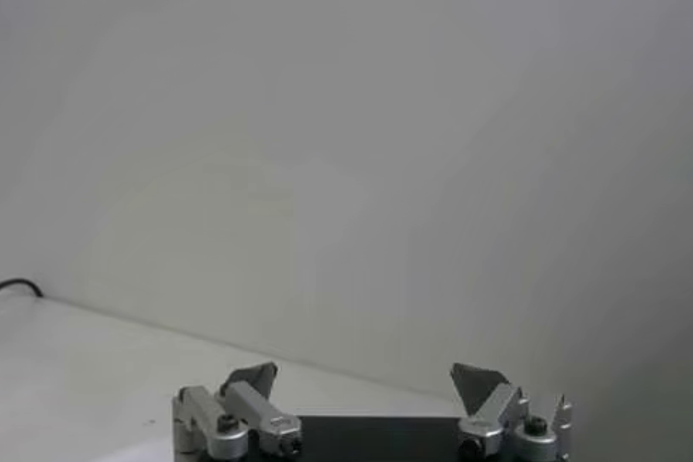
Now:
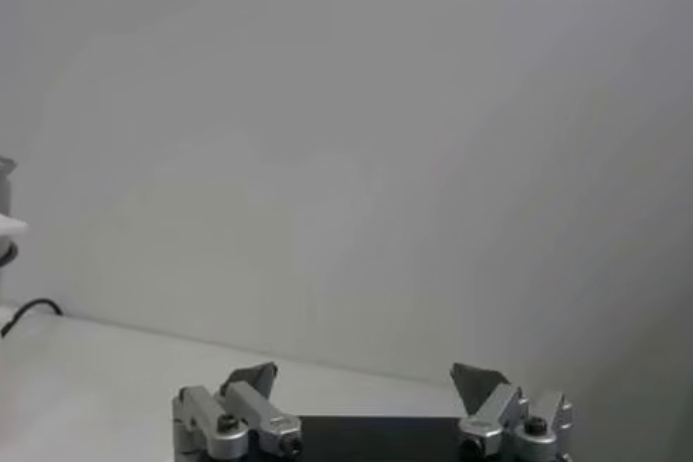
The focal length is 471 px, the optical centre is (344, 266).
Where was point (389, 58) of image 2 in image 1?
[393, 40]
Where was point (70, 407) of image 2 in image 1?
[30, 388]
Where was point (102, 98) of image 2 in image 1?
[95, 73]
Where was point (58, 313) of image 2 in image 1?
[38, 295]
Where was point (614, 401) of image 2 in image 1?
[619, 416]
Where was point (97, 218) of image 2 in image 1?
[82, 198]
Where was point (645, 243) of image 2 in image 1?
[658, 246]
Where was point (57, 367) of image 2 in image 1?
[25, 348]
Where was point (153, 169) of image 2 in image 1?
[143, 148]
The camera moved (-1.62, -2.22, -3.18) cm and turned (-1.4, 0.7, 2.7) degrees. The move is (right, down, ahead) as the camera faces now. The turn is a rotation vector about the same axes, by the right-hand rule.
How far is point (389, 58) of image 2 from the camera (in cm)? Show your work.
Same point in image 1: (393, 40)
Lens distortion: small
Corrected for the turn = (393, 40) rotated by (1.4, -0.7, -2.7) degrees = (377, 24)
Parallax in y = 24 - 58 = -34 px
Pixels from centre = 24 - 266 = -242 px
Depth = (focal length · move down - pixels from centre · move ahead) / parallax = (471 · (-2.22) - (-242) · (-3.18)) / (-34) = (-1045.62 - 769.56) / (-34) = -1815.18 / (-34) = 53.4 cm
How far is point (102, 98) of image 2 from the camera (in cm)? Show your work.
Same point in image 1: (95, 73)
Lens distortion: small
Corrected for the turn = (95, 73) rotated by (1.4, -0.7, -2.7) degrees = (76, 70)
Parallax in y = 70 - 98 = -28 px
Pixels from centre = 70 - 266 = -196 px
Depth = (focal length · move down - pixels from centre · move ahead) / parallax = (471 · (-2.22) - (-196) · (-3.18)) / (-28) = (-1045.62 - 623.28) / (-28) = -1668.9 / (-28) = 59.6 cm
